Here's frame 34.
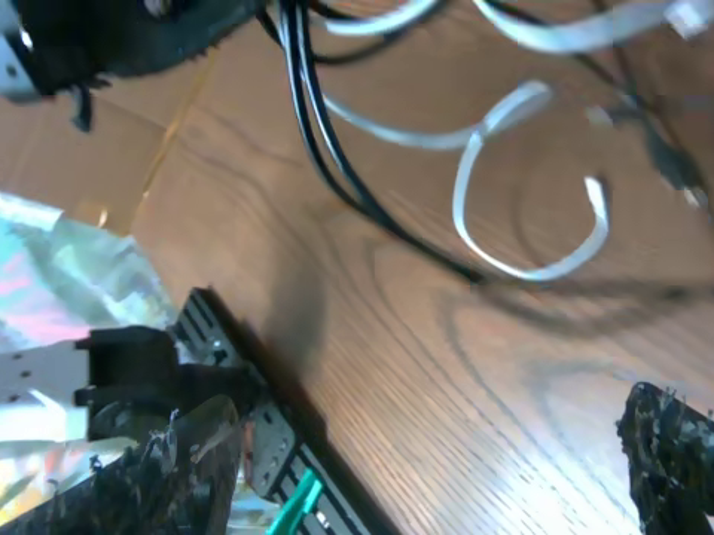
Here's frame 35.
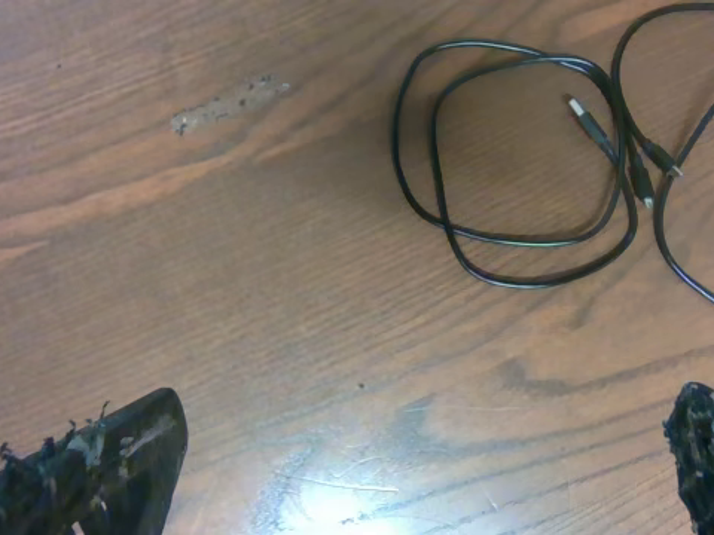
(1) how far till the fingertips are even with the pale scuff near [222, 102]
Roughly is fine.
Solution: 27 cm.
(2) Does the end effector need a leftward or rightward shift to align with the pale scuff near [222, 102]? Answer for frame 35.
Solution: Left.
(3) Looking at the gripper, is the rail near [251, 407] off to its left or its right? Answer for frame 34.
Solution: Left.
